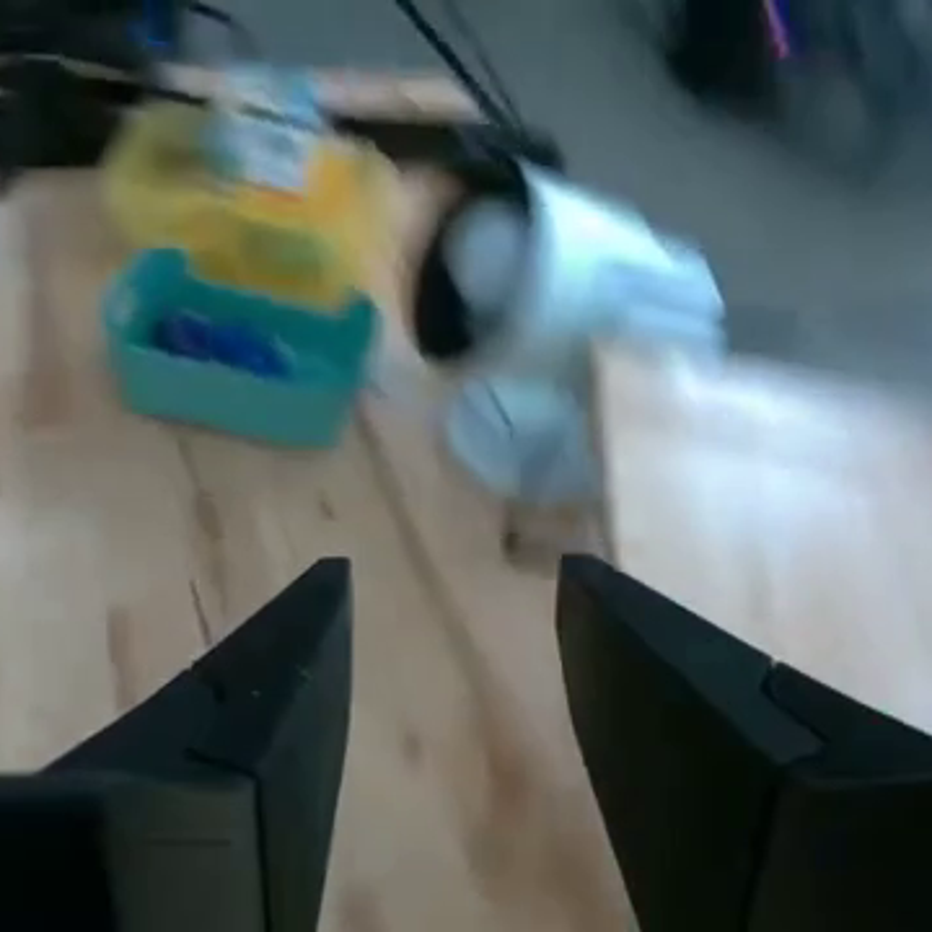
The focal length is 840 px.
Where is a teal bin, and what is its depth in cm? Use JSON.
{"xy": [288, 412], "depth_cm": 48.6}
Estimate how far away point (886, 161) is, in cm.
309.8
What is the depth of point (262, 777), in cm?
5.8
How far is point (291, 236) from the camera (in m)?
0.57
